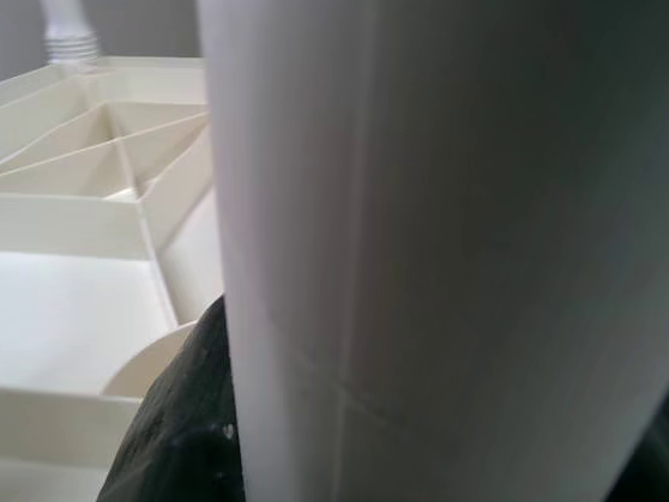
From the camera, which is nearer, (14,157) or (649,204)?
(649,204)

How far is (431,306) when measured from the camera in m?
0.049

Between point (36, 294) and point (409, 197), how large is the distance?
0.233 meters

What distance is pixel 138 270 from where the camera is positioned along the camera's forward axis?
242 millimetres

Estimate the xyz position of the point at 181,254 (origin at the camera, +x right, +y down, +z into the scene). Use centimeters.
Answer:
(-7.9, 0.2, 24.3)

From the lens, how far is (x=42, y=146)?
339 millimetres

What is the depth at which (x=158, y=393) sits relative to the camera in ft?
0.211

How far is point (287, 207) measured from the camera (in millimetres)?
48

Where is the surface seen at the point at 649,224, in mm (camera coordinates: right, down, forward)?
(30, -2, 45)

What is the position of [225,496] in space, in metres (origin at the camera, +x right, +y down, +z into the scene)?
(-0.014, 0.031, 0.061)

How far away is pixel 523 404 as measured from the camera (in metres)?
0.054

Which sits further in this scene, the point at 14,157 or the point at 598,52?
the point at 14,157

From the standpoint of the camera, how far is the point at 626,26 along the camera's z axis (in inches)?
1.47

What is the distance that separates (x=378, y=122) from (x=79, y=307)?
0.702ft

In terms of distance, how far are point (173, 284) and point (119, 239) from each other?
0.053 metres

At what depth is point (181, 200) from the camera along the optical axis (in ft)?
0.949

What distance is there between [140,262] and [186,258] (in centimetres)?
2.6

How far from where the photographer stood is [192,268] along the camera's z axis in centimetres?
23.3

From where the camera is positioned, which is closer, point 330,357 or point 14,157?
point 330,357

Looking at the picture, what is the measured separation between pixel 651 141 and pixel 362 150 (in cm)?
2.5
